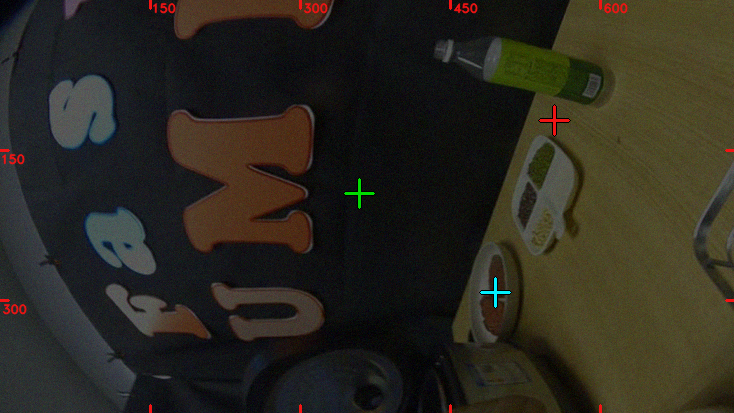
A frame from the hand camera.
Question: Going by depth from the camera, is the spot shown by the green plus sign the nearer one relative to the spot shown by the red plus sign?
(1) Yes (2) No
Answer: 2

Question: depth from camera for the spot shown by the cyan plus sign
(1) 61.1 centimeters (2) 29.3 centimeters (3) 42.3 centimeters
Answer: 1

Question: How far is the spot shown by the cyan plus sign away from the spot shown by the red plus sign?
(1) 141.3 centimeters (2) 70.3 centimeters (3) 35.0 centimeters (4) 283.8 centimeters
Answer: 3

